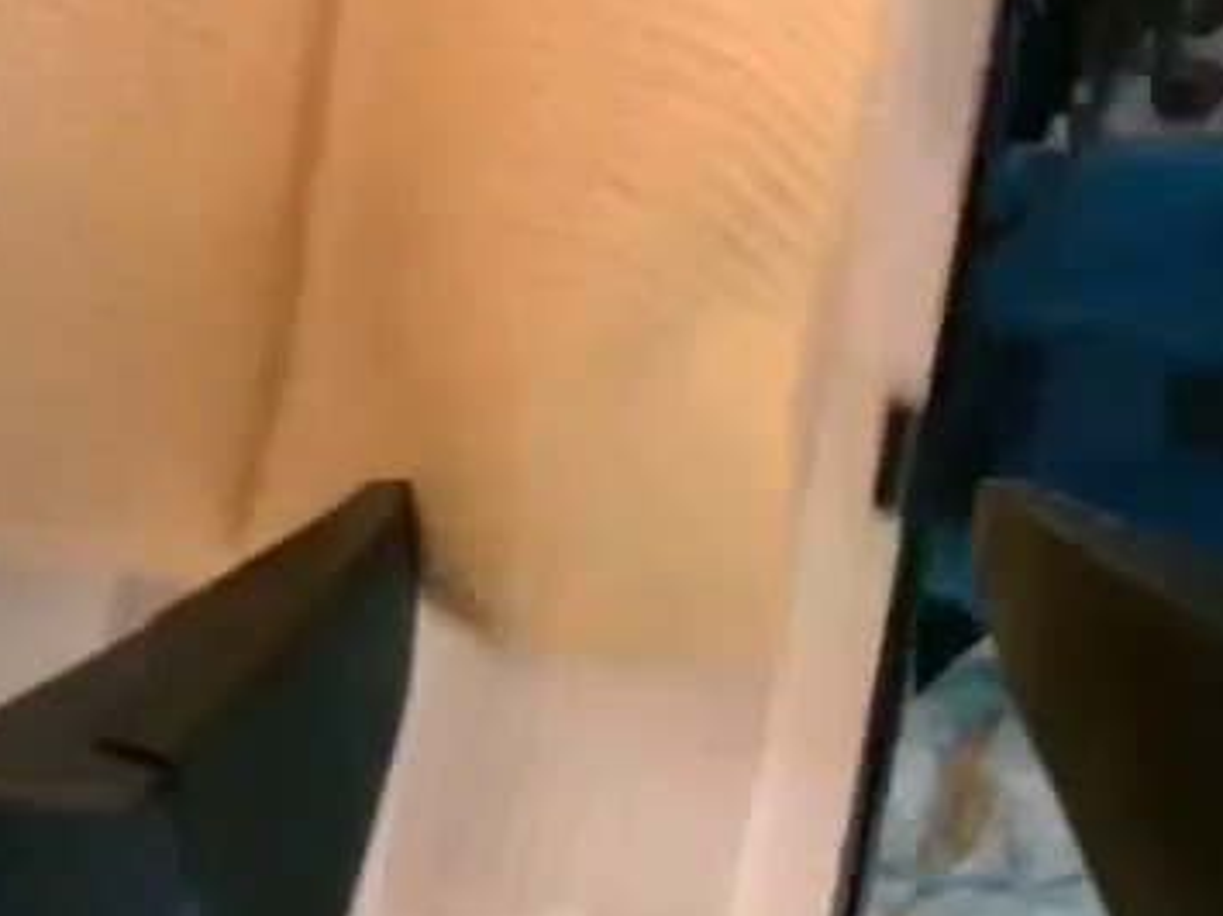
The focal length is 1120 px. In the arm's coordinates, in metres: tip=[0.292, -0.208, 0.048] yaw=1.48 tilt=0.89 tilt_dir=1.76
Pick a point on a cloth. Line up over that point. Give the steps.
Cloth: at (177, 111)
Spot straight below the gripper: (367, 463)
Gap right in the image ≈ -0.024 m
Gap up in the image ≈ 0.042 m
Image right, in the arm's axes = (cos(yaw), sin(yaw)) = (cos(1.48), sin(1.48)) = (0.091, 0.996)
Image up, in the arm's axes = (-sin(yaw), cos(yaw)) = (-0.996, 0.091)
Move = gap right × image right + gap up × image up = -0.024 × (0.091, 0.996) + 0.042 × (-0.996, 0.091) = (-0.044, -0.020) m
Goal = tip + move = (0.292, -0.208) + (-0.044, -0.020) = (0.248, -0.228) m
Length of the move = √((-0.044)² + (-0.020)²) = 0.048 m
Already lined up (within 0.02 m)? 0.048 ≥ 0.02, so no
